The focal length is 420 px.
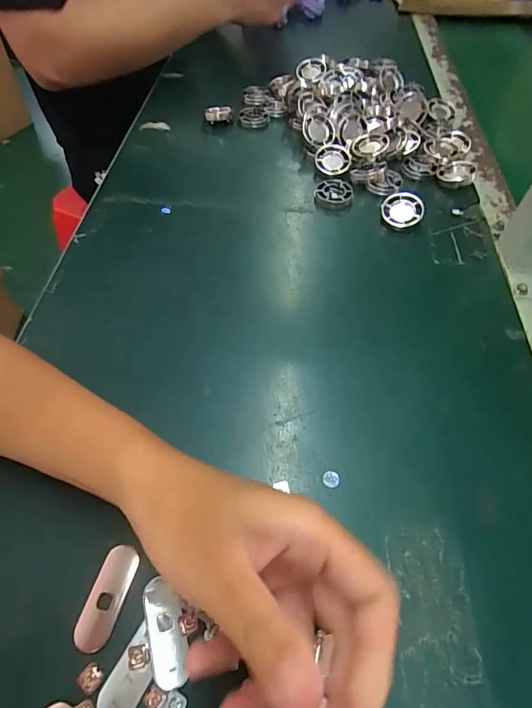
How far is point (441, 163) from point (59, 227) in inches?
30.59

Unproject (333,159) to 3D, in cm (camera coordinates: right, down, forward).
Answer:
(7.5, -21.7, 46.1)

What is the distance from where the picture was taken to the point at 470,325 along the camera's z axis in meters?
0.338

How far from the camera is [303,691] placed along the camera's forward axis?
0.119m

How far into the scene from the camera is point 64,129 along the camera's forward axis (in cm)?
65.9

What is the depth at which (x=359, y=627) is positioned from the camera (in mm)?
158

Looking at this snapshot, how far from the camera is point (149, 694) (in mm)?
204

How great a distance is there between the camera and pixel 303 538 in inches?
6.49

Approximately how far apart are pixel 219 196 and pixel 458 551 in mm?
367

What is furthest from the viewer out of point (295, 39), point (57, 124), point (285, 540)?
point (295, 39)

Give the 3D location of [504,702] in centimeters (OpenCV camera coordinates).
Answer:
(11.6, 17.0, 20.6)

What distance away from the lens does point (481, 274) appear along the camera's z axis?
14.82 inches

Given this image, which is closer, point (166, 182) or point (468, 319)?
point (468, 319)

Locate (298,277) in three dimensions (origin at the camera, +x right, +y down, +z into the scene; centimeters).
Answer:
(2.9, -6.8, 37.1)

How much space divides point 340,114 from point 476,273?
0.814 ft

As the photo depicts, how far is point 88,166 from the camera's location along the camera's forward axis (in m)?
0.720

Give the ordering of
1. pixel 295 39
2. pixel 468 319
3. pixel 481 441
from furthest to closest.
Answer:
1. pixel 295 39
2. pixel 468 319
3. pixel 481 441

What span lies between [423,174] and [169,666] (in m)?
0.487

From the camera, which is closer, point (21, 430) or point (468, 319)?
point (21, 430)

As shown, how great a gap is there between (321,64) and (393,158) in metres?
0.202

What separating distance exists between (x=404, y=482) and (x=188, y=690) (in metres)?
0.162

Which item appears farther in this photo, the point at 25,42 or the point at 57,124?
the point at 57,124

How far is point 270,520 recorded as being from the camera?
166 millimetres
